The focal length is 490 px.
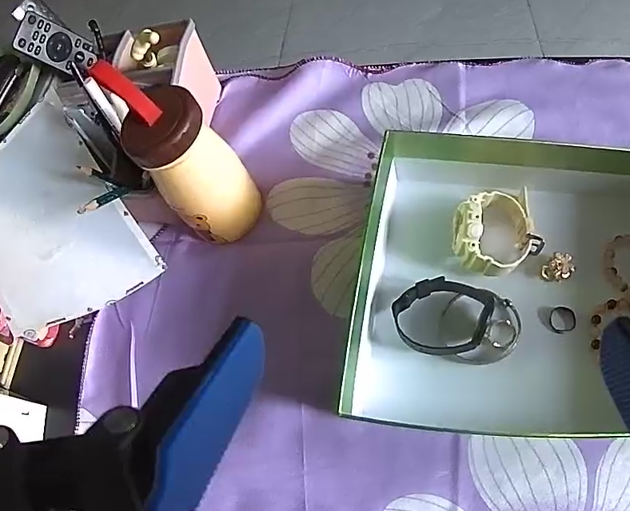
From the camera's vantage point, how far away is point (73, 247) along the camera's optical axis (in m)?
0.388

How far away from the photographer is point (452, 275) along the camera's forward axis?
0.367 metres

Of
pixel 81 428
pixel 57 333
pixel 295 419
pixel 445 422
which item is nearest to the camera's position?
pixel 445 422

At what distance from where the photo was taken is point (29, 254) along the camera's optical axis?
1.240ft

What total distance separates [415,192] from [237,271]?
164mm

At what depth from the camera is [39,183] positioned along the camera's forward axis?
0.399 meters

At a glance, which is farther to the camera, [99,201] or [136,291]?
[136,291]

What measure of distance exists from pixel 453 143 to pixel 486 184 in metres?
0.060

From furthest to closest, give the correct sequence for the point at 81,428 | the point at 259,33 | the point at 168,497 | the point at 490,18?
the point at 259,33 > the point at 490,18 > the point at 81,428 > the point at 168,497

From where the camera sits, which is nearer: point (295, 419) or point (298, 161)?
point (295, 419)

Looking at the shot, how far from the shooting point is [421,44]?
1007 mm

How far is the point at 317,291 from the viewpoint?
1.287ft

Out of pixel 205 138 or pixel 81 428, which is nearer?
pixel 205 138

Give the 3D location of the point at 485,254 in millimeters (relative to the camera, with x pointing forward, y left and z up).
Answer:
(367, -132, 0)

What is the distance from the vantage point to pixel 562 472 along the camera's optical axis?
0.296 metres

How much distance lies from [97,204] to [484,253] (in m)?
0.294

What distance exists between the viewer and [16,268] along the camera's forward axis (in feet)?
1.184

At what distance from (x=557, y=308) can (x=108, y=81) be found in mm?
360

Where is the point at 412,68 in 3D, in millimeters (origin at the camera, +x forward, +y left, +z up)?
(453, -92, 184)

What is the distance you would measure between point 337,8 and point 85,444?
1219 millimetres

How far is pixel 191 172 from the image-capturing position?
1.121ft

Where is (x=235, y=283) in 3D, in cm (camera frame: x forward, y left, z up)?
(41.2, 6.7, -2.4)
